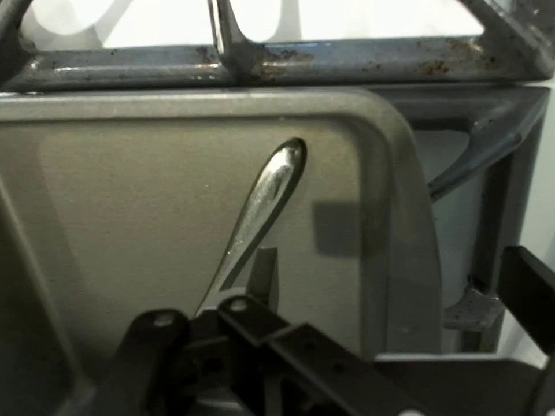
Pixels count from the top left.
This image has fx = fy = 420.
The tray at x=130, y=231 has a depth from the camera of 8.6 in.
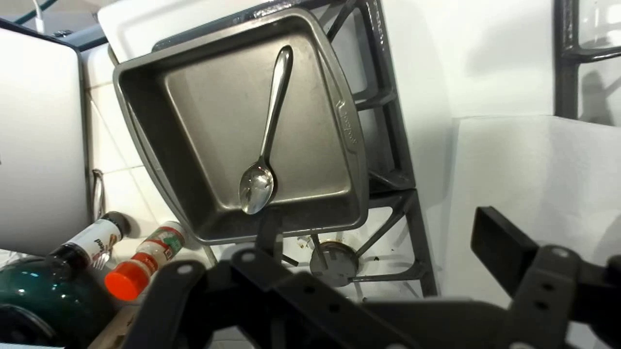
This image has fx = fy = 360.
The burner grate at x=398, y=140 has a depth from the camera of 15.6 in.
